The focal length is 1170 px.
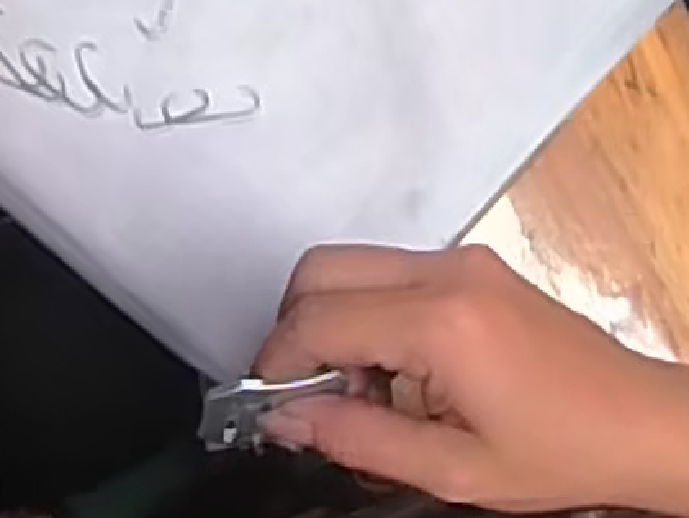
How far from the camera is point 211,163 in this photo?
53.0cm

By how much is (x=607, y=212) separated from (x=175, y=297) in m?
0.304

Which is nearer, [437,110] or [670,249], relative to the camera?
[437,110]

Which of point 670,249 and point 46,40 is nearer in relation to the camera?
point 46,40

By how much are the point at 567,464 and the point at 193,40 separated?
0.985 feet

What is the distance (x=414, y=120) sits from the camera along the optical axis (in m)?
0.536

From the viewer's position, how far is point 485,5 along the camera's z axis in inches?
21.18

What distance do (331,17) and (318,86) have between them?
3.2 cm

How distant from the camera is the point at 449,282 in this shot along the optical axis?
1.020ft

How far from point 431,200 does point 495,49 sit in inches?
2.97

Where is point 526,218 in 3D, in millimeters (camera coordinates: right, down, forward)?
(111, -24, 705)

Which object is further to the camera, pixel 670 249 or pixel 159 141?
pixel 670 249

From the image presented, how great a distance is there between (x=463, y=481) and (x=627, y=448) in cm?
4.5

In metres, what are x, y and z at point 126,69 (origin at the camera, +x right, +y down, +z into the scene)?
(-0.097, -0.084, 0.530)

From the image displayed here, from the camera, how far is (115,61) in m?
0.530

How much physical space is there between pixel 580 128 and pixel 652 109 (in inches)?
1.92

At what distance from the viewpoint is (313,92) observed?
21.04 inches

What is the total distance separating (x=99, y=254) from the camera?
1.719 feet

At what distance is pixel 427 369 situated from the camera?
30.4cm

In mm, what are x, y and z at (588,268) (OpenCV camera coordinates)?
(150, 6, 709)

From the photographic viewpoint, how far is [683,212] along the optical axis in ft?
2.358
